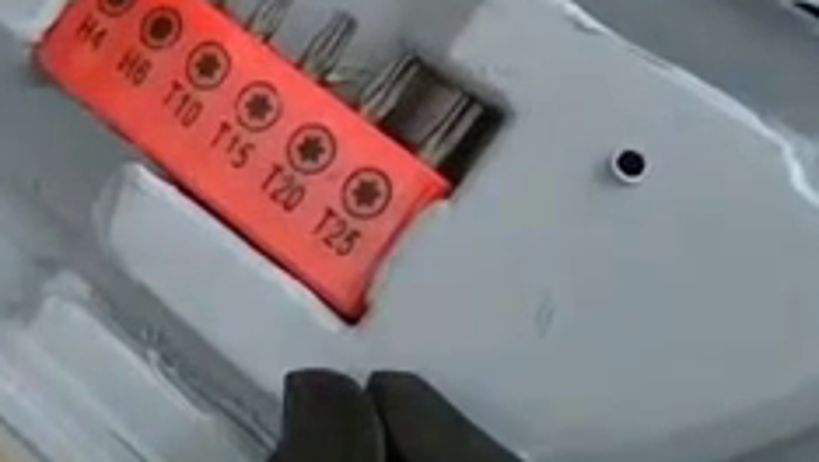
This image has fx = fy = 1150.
Question: Is the width of the orange bit holder at x=313, y=183 shorter than 3 cm? Write 1 for yes and 0 for no.
Answer: 1

Question: The orange bit holder at x=313, y=183 stays put; if you carried the tool case at x=663, y=19 there, would you move it right or left across the image?
Answer: Left.

Question: Vertically in the frame, which direction is the orange bit holder at x=313, y=183 from the tool case at x=663, y=19: down or up?
Answer: Down.

